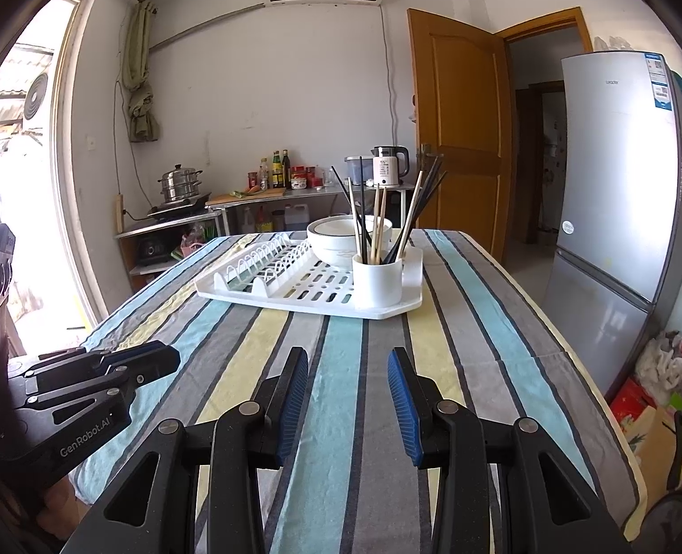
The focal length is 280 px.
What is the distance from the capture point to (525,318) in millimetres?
328

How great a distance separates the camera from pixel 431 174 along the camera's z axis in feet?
1.14

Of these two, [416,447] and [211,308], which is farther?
[211,308]

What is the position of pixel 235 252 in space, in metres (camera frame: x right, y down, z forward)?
(-0.260, -0.061, 0.645)

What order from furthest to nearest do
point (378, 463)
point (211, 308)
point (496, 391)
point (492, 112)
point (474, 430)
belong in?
point (492, 112) → point (211, 308) → point (496, 391) → point (378, 463) → point (474, 430)

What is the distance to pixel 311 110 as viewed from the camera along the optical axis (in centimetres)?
160.3

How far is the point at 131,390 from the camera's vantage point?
0.354ft

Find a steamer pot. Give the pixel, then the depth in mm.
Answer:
[180, 188], 1372 mm

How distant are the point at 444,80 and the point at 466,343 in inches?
66.73

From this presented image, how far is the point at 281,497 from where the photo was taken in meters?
0.15

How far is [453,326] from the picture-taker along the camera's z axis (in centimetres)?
33.1

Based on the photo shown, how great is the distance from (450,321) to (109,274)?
170.7 centimetres

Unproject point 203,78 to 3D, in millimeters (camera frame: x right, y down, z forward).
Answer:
(-958, -1392, 1370)

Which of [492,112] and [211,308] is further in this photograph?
[492,112]

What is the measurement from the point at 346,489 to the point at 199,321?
31.3 cm

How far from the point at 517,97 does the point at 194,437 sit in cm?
361.9

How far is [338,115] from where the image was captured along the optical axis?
1.64 m

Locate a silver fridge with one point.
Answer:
[624,219]

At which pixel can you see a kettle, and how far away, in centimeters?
[387, 165], 140.0 centimeters

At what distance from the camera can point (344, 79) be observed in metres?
1.54

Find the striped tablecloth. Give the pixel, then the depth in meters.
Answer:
(343, 344), 0.312 meters

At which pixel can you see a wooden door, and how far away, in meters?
(459, 133), 1.448 meters
